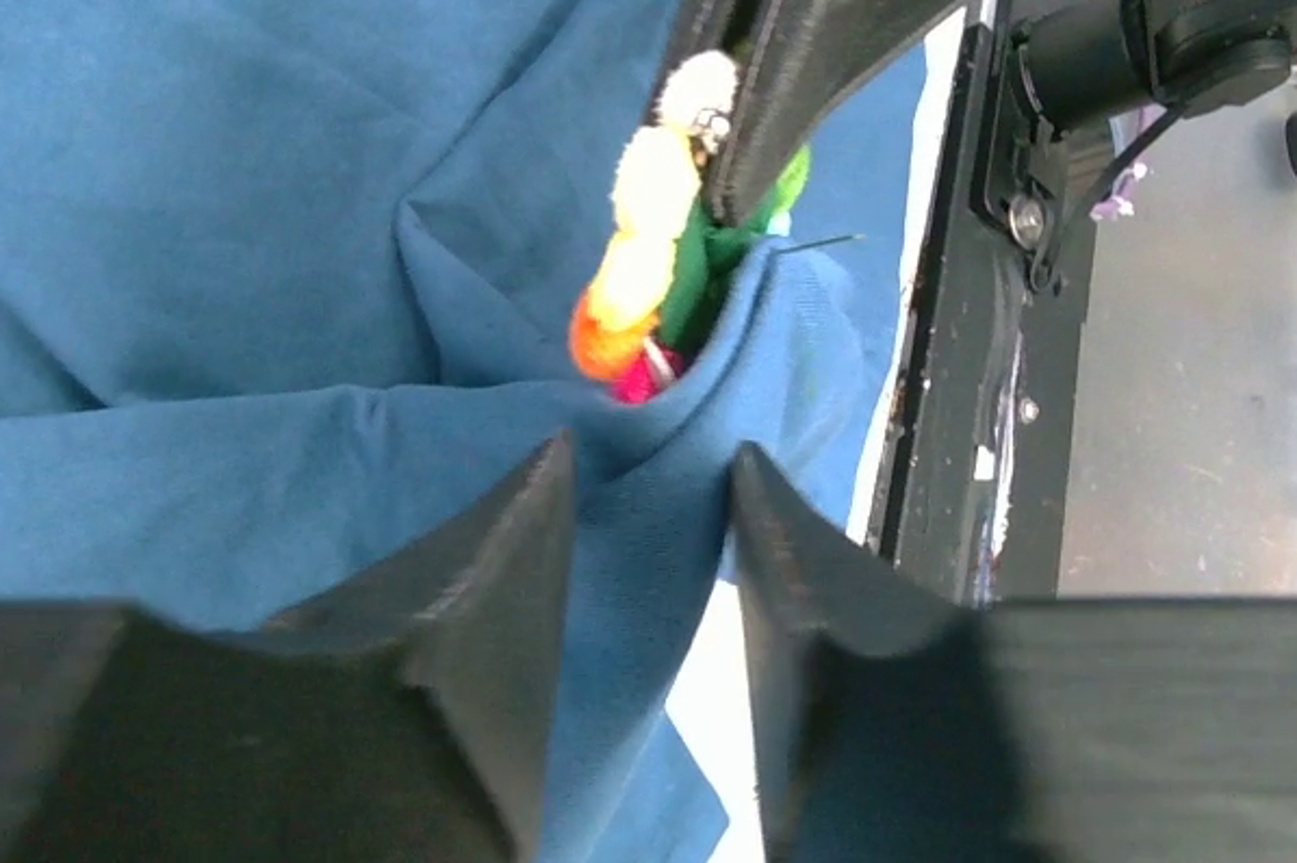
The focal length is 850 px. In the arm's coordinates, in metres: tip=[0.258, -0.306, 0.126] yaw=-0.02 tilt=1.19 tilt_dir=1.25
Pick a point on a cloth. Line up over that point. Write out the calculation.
Cloth: at (324, 72)
Going straight down, the gripper lands at: (651, 460)
Offset right in the picture ≈ -0.039 m
Offset up in the picture ≈ 0.109 m
Picture right, in the arm's axes = (cos(yaw), sin(yaw)) = (cos(-0.02), sin(-0.02)) = (1.000, -0.020)
Picture up, in the arm's axes = (-sin(yaw), cos(yaw)) = (0.020, 1.000)
Move = offset right × picture right + offset up × picture up = -0.039 × (1.000, -0.020) + 0.109 × (0.020, 1.000) = (-0.037, 0.110) m
Target = tip + move = (0.258, -0.306) + (-0.037, 0.110) = (0.221, -0.196) m
Distance to move = √((-0.037)² + 0.110²) = 0.116 m
Lined up before the move (within 0.02 m)? 0.116 ≥ 0.02, so no
